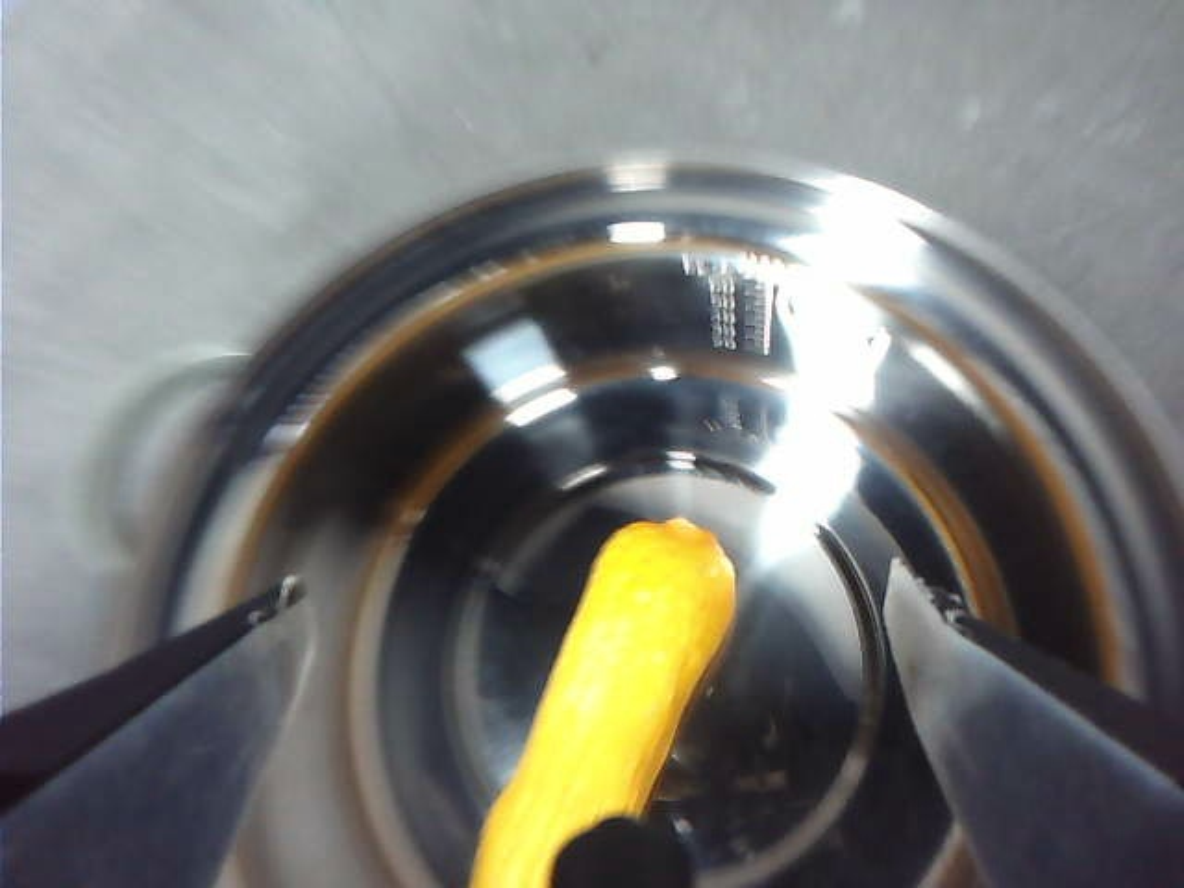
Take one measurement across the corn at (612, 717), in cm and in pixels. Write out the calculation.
Real span ≈ 3.6 cm
Edges: (544, 689), (671, 743)
Span in the image = √((671 − 544)² + (743 − 689)²) = 138 px
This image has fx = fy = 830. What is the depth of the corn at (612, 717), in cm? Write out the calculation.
Depth = focal length × real span ÷ span in the image = 830 × 3.6 ÷ 138 = 21.7 cm
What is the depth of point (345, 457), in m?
0.219
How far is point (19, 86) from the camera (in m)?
0.452
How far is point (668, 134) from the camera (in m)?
0.373
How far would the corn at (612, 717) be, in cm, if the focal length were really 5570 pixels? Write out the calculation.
Depth = focal length × real span ÷ span in the image = 5570 × 3.6 ÷ 138 = 145.3 cm
